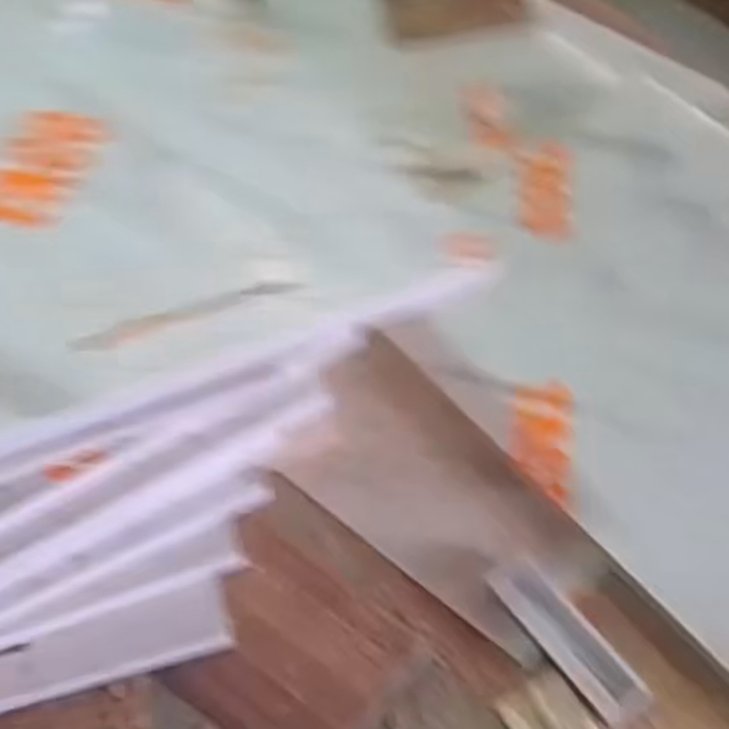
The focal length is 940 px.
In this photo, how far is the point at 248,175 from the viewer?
58.3 centimetres

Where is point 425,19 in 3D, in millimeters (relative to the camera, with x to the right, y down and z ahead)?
(67, -380, 1063)

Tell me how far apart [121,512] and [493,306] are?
1.178 ft

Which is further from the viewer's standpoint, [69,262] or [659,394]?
[659,394]

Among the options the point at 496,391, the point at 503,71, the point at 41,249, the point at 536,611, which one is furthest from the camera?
the point at 503,71

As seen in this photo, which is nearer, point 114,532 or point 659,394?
point 114,532

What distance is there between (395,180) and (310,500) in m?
0.267

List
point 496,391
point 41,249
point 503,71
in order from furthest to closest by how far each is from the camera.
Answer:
1. point 503,71
2. point 496,391
3. point 41,249

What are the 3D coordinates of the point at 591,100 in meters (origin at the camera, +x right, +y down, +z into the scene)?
(0.225, -0.262, 0.957)

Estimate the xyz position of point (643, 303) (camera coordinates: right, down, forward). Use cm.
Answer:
(23.2, -5.0, 79.4)

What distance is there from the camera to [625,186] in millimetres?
863

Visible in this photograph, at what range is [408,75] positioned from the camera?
3.165 feet

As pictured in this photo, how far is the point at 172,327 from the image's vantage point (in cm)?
50.0

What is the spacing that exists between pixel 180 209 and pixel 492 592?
0.353m

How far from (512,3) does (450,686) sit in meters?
0.780

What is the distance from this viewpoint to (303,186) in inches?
22.94

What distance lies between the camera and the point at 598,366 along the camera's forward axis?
78.4 cm

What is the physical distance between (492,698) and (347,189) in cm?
35.9

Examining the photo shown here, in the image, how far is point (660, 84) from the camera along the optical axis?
98.6 centimetres

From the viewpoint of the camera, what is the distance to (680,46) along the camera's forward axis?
92.42 inches

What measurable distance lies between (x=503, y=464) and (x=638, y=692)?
0.190 metres

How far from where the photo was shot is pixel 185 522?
64.9 cm

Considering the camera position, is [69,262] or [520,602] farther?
[520,602]
